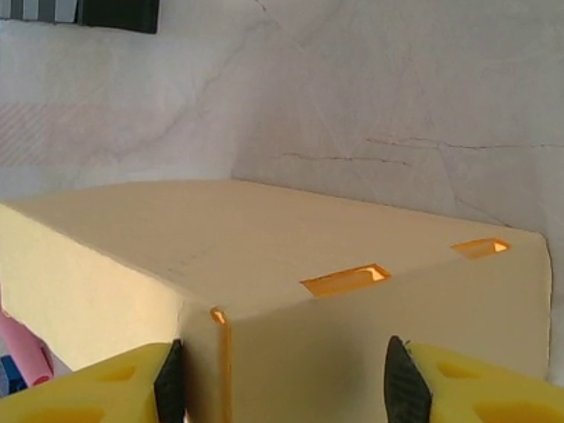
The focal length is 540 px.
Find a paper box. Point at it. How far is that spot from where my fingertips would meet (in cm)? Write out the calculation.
Where the fingertips would meet: pixel (288, 372), depth ~ 9.3 cm
Paper box: pixel (284, 287), depth ~ 9.7 cm
Ahead = object depth - fingertip depth = 9.7 - 9.3 = 0.4 cm
Right of the fingertips ~ -0.1 cm
Down from the fingertips ~ -1.4 cm
Straight-line distance = sqrt(ahead**2 + right**2 + down**2) = sqrt(0.4**2 + (-0.1)**2 + (-1.4)**2) = 1.5 cm
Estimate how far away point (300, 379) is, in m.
0.092
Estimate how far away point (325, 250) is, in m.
0.125
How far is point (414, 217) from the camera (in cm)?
16.2
